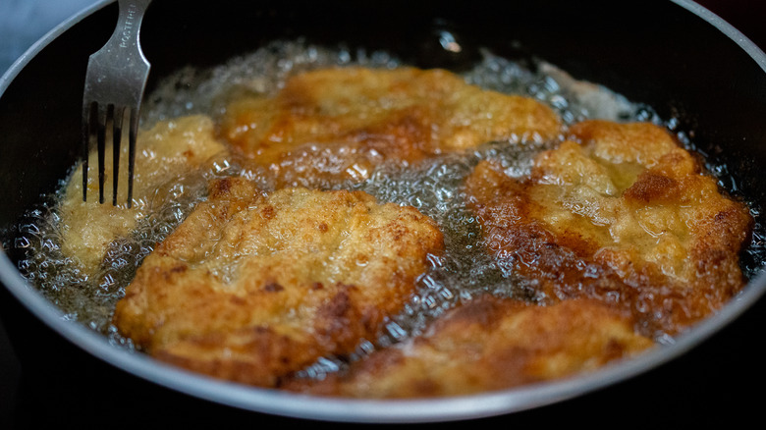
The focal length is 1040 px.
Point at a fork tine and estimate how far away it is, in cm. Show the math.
Position in the image: (132, 151)
Endpoints: (129, 206), (135, 108)
Span in pixels = √((135 − 129)² + (206 − 108)²) = 98 px
Physical span ≈ 4.1 cm
Depth = focal length × physical span ÷ span in pixels = 1040 × 4.1 ÷ 98 = 43.5 cm
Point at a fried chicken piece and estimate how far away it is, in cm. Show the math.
Position in the image: (491, 351)
Endpoints: (285, 387), (650, 340)
Span in pixels = √((650 − 285)² + (387 − 340)²) = 368 px
Physical span ≈ 13.2 cm
Depth = focal length × physical span ÷ span in pixels = 1040 × 13.2 ÷ 368 = 37.3 cm
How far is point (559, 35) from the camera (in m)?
0.551
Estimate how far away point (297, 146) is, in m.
0.501
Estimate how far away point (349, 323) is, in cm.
39.1
